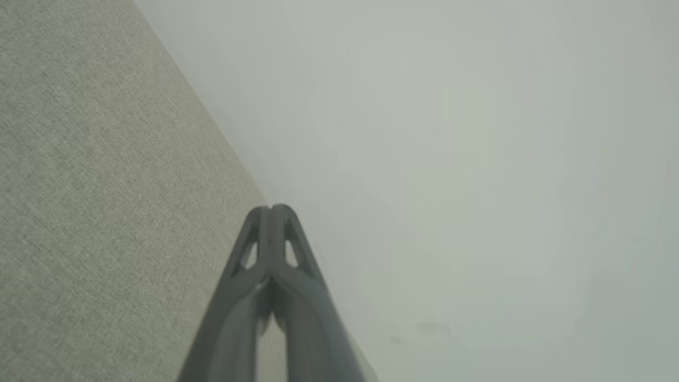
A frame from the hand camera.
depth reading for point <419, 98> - 59.9 centimeters
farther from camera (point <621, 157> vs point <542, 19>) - point <621, 157>
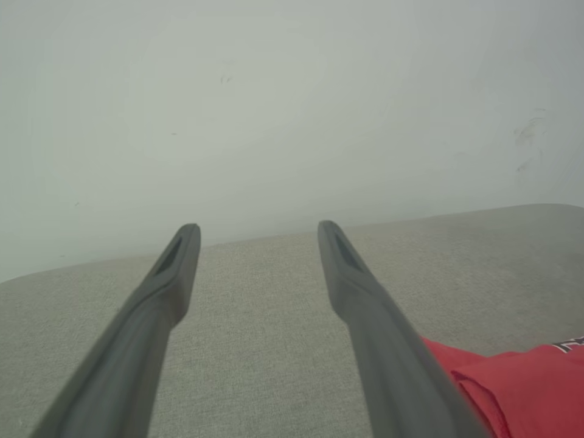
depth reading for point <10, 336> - 30.2 centimeters
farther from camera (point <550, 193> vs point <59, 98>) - point <550, 193>
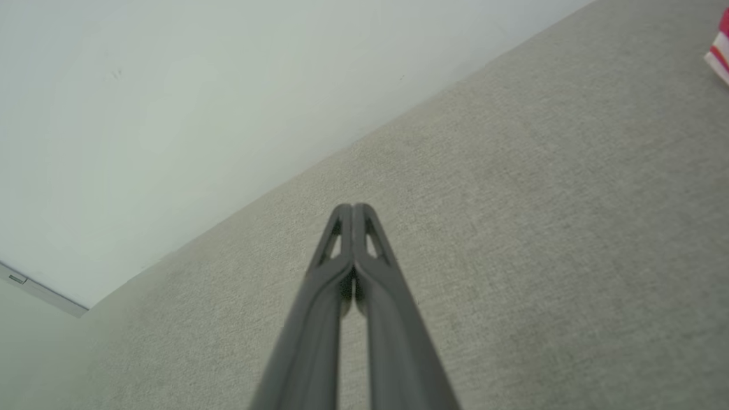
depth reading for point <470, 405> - 16.1 centimeters
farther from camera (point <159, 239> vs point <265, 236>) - point <159, 239>
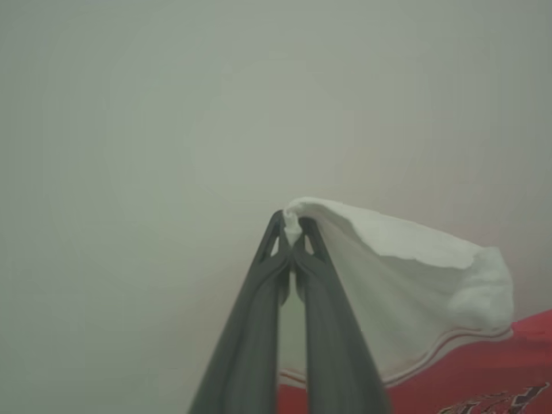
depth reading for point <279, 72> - 26.6 centimeters
